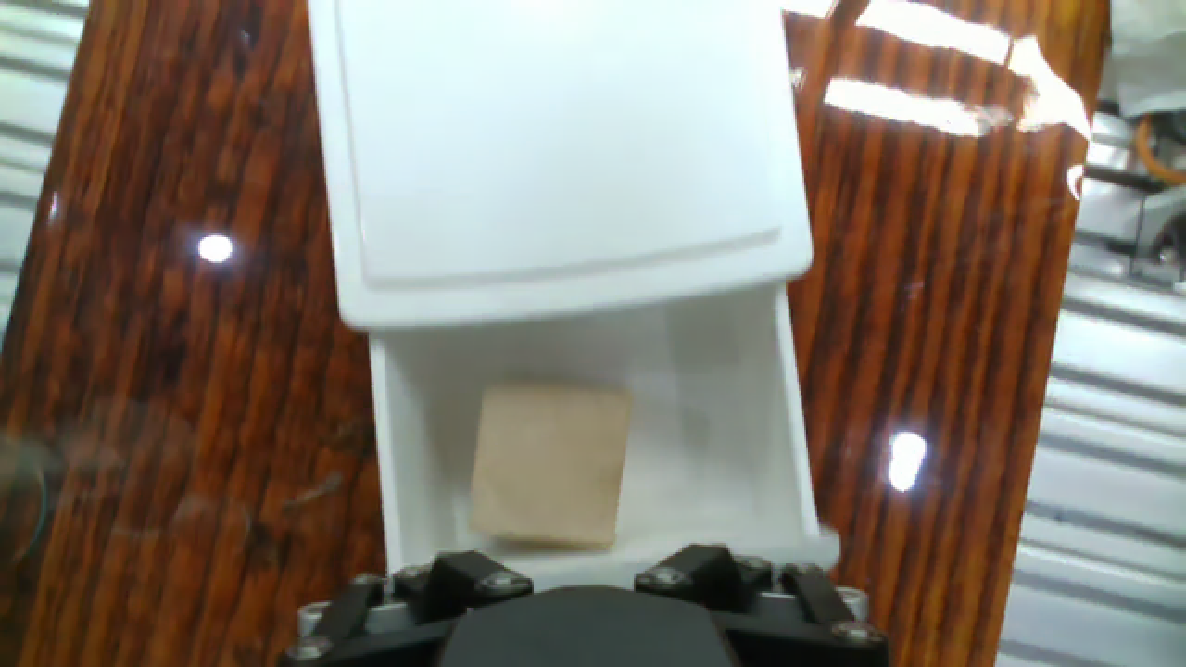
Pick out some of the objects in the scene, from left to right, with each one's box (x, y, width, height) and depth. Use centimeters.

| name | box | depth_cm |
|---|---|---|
| white plastic box | [309, 0, 530, 587] | 28.6 |
| white plastic lid | [311, 0, 501, 330] | 28.8 |
| brown square block | [471, 384, 161, 163] | 31.5 |

